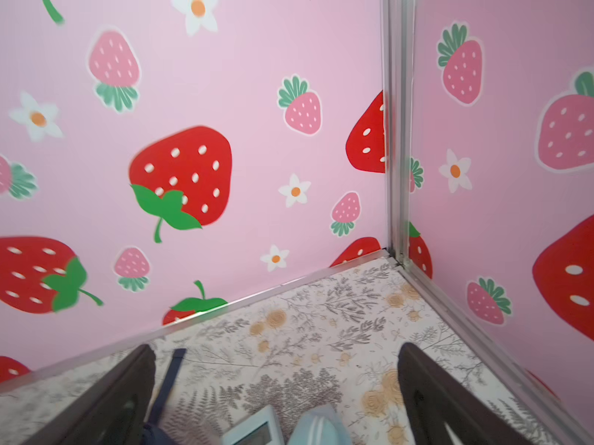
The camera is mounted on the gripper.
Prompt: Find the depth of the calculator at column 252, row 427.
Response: 31.2 cm.

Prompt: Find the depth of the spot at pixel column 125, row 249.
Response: 44.9 cm.

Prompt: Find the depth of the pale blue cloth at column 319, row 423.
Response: 27.8 cm.

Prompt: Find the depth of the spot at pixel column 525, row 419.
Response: 30.7 cm.

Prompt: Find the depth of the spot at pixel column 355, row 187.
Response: 52.9 cm.

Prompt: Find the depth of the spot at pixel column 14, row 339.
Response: 46.1 cm.

